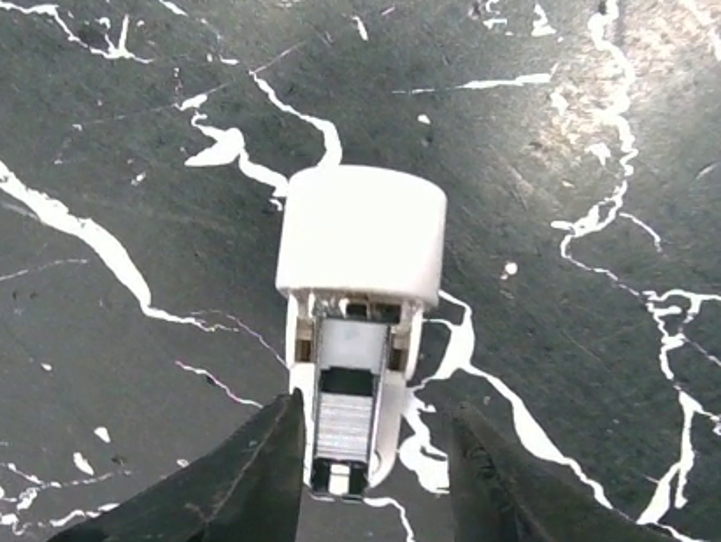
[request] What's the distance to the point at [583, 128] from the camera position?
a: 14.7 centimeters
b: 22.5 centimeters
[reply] a
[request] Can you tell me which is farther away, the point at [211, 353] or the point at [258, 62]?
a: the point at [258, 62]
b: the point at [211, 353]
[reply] b
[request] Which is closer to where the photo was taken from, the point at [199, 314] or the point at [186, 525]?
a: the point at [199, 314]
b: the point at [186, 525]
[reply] b
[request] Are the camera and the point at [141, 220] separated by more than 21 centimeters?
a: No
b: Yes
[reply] a
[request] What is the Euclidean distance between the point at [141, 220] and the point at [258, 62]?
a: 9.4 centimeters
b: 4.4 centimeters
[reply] b
